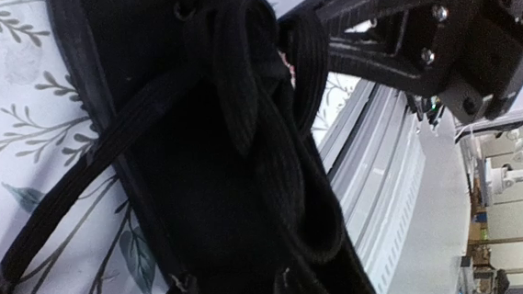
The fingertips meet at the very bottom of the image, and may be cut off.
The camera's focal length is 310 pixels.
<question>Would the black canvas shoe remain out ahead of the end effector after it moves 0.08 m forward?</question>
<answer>no</answer>
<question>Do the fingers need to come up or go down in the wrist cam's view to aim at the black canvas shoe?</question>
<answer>up</answer>
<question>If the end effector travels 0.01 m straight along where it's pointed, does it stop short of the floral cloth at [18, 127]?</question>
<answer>yes</answer>
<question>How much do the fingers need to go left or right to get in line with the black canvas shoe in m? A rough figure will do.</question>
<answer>0.02 to the left</answer>
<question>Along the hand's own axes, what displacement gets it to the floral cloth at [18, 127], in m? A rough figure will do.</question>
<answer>0.08 to the left, 0.05 up, 0.02 forward</answer>
